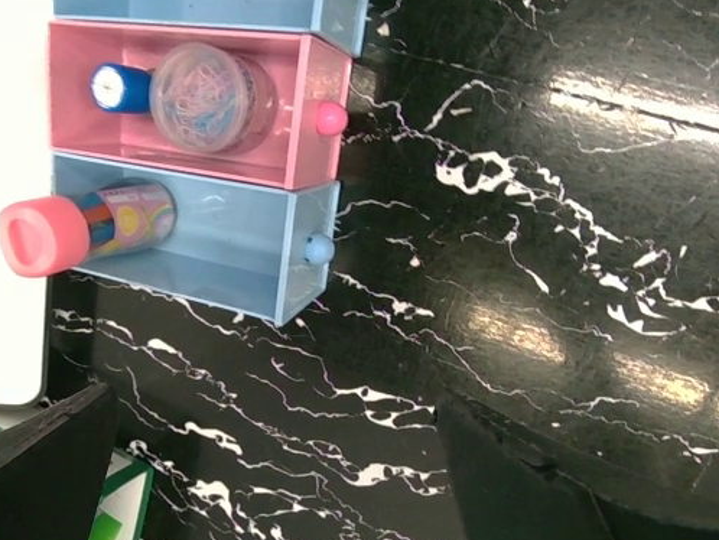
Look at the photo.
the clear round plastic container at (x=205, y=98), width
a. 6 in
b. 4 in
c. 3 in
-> c
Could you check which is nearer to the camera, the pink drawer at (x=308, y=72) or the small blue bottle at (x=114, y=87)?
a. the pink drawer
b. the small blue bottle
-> a
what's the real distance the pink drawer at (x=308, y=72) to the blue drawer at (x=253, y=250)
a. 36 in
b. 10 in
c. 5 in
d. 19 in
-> c
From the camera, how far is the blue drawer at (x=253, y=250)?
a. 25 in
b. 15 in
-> b
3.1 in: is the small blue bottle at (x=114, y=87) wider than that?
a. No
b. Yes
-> a
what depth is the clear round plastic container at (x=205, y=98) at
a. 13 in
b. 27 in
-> a
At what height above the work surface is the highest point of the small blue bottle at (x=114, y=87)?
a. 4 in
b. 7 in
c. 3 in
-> c
